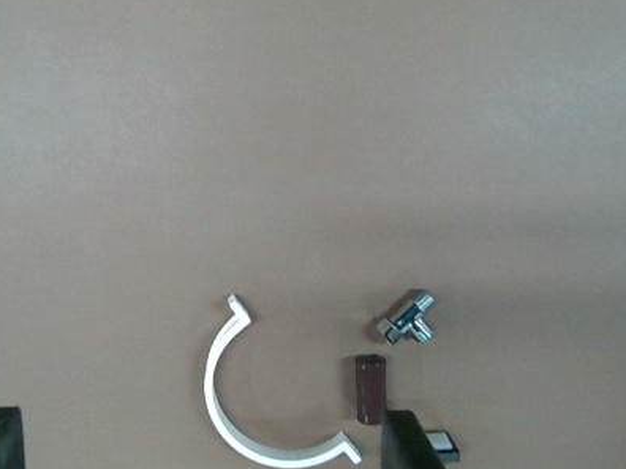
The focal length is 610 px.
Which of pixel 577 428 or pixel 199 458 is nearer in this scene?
pixel 199 458

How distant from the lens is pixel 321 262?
597mm

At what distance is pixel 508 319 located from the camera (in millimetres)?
625

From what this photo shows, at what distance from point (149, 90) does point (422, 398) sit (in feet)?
1.31

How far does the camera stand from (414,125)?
1.942 ft

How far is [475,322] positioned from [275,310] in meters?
0.20

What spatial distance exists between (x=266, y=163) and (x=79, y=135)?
178mm

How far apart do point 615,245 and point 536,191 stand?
9.5 centimetres

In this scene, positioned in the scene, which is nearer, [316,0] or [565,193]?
[316,0]

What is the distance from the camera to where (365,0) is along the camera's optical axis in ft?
1.88

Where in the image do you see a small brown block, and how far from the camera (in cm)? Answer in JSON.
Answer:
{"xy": [370, 387], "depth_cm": 59.2}

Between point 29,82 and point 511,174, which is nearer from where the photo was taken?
point 29,82

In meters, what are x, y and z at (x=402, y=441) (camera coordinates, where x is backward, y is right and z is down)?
(-0.139, 0.019, 0.045)

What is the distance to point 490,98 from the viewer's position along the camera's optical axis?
1.962 feet

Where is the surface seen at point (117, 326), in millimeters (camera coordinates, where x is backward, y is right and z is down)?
(-580, -189, 89)

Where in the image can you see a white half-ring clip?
(233, 435)

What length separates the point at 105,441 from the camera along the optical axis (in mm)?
591

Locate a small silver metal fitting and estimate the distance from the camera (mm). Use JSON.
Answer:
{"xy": [413, 322], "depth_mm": 596}

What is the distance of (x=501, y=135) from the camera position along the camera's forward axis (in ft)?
1.98

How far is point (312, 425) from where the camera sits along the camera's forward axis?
0.61 metres
